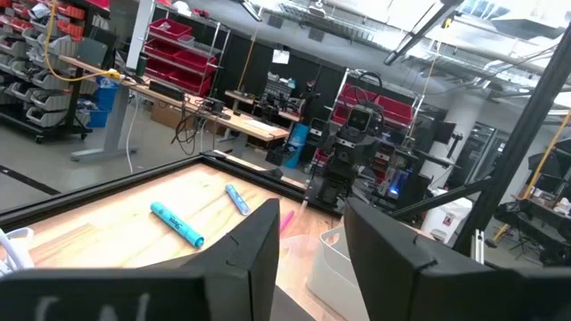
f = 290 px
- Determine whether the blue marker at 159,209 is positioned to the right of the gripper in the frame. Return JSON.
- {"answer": false}
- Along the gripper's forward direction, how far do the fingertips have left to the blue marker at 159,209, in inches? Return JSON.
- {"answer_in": 12.6}
